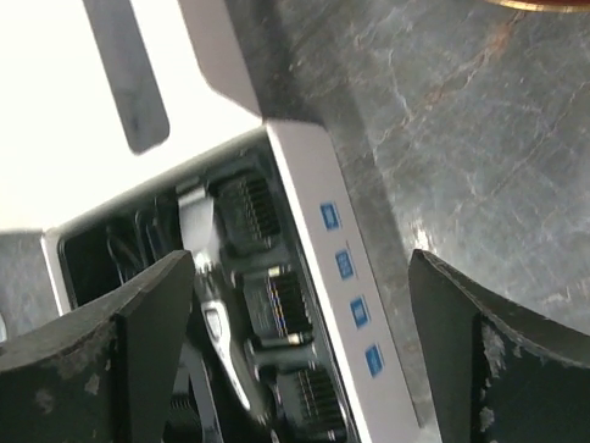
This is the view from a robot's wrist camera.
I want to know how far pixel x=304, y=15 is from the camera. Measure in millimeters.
About 311 mm.
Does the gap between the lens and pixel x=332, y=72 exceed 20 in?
Nope.
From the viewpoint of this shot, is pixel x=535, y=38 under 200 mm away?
Nope.
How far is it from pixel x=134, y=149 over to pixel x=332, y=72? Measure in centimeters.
They're about 14.5 cm apart.
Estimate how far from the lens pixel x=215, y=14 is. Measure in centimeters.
Roughly 25.2 cm from the viewpoint.
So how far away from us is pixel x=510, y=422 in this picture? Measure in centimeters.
The camera is 8.1 cm from pixel x=510, y=422.
